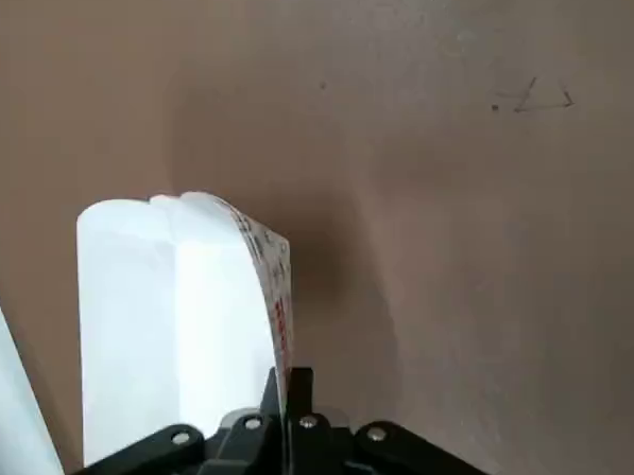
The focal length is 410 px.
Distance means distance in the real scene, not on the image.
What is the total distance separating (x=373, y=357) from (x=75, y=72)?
0.249 meters

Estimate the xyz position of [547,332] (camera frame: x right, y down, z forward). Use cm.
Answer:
(11.2, 4.6, 19.9)

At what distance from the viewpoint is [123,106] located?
0.810 feet

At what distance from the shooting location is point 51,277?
0.306 m

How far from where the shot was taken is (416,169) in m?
0.200

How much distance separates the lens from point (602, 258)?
183mm

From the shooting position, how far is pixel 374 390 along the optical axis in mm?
237

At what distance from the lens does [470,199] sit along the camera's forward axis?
195 millimetres

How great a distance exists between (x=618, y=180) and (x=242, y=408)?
0.193 metres

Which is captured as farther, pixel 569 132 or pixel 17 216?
pixel 17 216

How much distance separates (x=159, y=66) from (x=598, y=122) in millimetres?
221

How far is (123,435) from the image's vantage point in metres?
0.192

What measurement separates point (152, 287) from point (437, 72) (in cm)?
16.9

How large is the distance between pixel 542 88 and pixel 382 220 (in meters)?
0.091

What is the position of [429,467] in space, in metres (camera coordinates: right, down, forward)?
(0.025, 0.050, 0.089)

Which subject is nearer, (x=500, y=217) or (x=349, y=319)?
(x=500, y=217)

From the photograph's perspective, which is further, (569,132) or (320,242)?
(320,242)

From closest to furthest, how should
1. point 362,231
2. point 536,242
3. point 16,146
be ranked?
point 536,242, point 362,231, point 16,146

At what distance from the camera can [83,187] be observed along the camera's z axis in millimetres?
273

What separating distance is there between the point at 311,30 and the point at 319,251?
113 mm

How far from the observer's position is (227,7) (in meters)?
0.211

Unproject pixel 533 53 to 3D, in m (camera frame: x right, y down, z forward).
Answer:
(0.092, -0.078, 0.173)

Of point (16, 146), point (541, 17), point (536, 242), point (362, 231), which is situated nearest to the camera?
point (541, 17)
